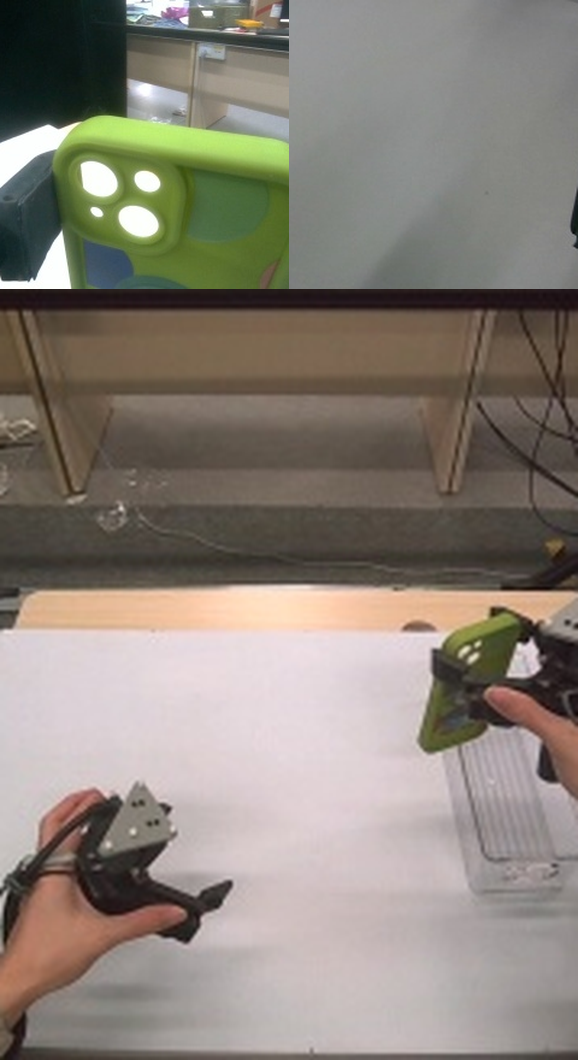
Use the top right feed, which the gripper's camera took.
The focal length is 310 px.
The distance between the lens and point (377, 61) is 23.9 centimeters.
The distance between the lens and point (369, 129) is 20.2 centimeters.
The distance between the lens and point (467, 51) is 25.2 centimeters.
